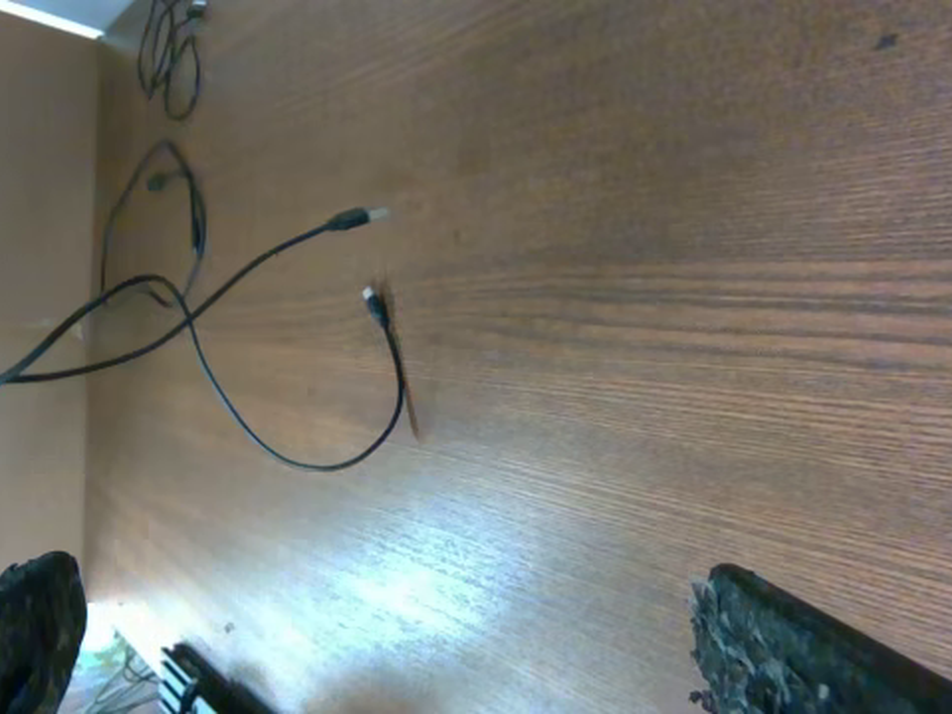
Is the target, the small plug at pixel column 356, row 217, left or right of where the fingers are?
left
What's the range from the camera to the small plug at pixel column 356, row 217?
roughly 45 centimeters
